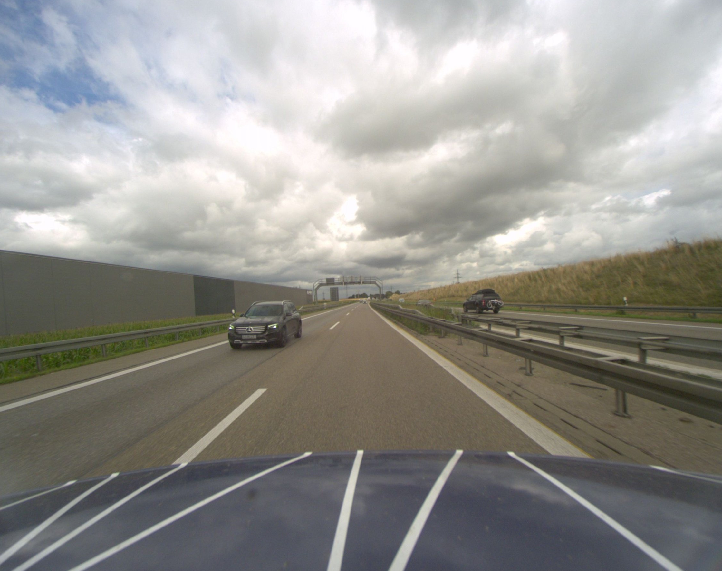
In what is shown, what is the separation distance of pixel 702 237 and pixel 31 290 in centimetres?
9103

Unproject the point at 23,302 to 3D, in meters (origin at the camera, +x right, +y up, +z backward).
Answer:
(-57.67, -2.97, -49.94)

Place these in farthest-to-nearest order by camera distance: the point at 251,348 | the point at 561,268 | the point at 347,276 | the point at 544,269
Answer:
1. the point at 347,276
2. the point at 544,269
3. the point at 561,268
4. the point at 251,348

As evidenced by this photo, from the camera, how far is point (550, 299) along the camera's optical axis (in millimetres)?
35621

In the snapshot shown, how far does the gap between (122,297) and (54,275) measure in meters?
15.4

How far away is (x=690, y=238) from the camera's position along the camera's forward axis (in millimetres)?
26485

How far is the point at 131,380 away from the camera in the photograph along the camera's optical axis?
6662 mm

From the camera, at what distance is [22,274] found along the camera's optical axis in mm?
50405

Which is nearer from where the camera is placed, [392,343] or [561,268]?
[392,343]

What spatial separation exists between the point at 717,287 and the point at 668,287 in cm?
345

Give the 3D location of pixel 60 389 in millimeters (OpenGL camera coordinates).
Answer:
(-6506, -2252, -6208)

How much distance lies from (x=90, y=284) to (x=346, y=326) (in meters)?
71.2

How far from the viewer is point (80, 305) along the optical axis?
59.8 m

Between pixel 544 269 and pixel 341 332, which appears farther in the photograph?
pixel 544 269

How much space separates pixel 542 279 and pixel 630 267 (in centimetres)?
1387

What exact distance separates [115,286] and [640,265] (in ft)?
307

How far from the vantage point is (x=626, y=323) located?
1461 centimetres

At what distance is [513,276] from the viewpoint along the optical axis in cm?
5544

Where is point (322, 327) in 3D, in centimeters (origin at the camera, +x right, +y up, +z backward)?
(-255, -278, -1930)

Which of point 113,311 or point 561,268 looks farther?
point 113,311

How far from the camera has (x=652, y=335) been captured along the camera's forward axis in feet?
34.5

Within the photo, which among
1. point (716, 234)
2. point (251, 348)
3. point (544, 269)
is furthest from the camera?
point (544, 269)

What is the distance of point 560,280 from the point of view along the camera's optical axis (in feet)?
128
